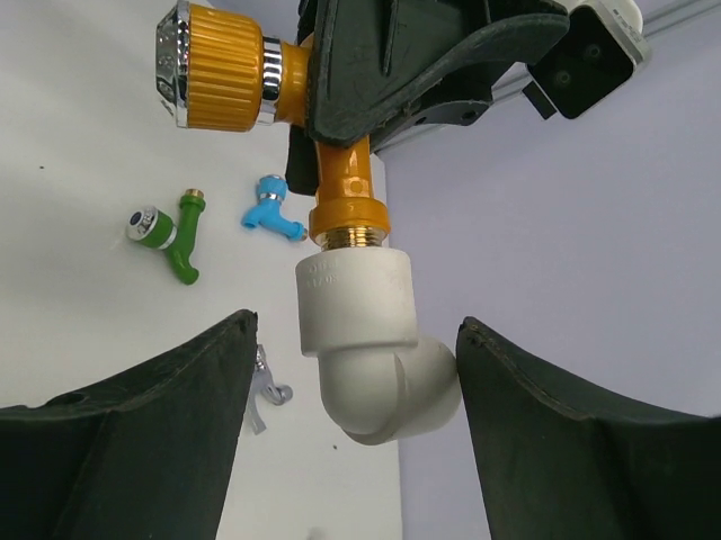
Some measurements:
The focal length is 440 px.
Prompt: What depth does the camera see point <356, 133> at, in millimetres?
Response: 140 millimetres or so.

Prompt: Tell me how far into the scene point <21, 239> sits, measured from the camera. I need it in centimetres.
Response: I'd say 35.3 centimetres.

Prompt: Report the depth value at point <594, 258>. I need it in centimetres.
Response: It's roughly 65.4 centimetres from the lens.

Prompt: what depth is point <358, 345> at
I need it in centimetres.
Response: Approximately 12.3 centimetres.

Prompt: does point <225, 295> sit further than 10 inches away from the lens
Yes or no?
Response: Yes

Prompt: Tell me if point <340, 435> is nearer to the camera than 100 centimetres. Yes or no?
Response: Yes

